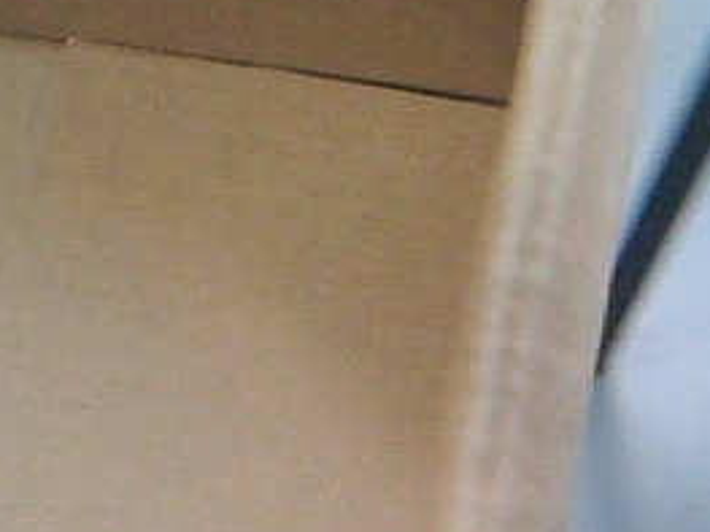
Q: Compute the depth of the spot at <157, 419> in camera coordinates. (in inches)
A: 12.3 inches
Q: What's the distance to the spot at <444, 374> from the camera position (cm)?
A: 30.5 centimetres
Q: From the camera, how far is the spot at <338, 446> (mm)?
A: 306 millimetres
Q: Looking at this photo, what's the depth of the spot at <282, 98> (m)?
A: 0.328 metres
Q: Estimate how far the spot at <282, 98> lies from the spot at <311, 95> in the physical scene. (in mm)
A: 7 millimetres
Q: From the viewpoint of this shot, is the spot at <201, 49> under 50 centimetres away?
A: Yep
